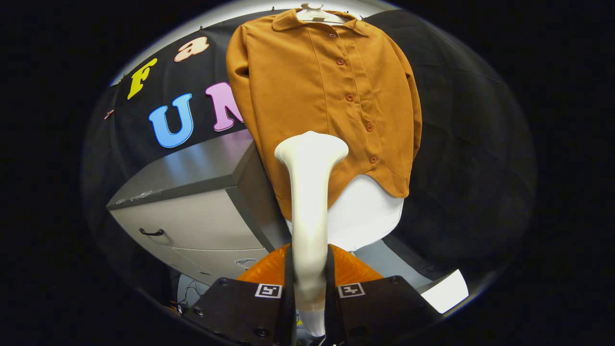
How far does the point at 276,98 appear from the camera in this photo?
0.239m

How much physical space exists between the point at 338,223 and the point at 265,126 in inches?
12.62

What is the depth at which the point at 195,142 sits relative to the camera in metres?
0.657

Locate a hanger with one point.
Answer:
[314, 11]

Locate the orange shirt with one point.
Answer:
(317, 92)

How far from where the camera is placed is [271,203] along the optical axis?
0.325 meters

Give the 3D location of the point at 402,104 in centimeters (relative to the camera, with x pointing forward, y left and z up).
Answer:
(28.5, -21.9, 20.4)

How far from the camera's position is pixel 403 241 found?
0.895m

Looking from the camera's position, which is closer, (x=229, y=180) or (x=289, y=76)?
(x=229, y=180)

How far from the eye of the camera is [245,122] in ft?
0.836

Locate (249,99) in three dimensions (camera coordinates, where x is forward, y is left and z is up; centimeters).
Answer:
(23.1, 10.9, 16.4)

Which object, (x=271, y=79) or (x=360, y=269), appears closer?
(x=360, y=269)

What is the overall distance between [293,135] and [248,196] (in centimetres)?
15.0

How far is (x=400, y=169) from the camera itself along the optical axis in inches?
13.63

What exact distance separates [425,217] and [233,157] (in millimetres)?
957

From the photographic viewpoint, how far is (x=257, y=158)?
0.278 m

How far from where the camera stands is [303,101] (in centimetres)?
25.2

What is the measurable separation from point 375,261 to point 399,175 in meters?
0.991

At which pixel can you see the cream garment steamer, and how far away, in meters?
(310, 202), 0.133 meters

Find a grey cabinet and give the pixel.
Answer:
[192,221]

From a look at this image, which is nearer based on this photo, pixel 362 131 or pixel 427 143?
pixel 362 131
